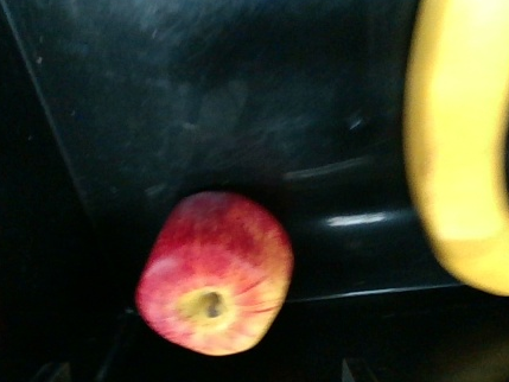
Judging by the image, how wide do you think the red apple is? (in millimetres) A rough figure will do. Tell me briefly.
61 millimeters
Using depth, how far is the banana at column 472, row 109 from the red apple at column 216, row 274? (in millimetres) A rough figure will do. Tell me briefly.
The distance is about 119 millimeters.
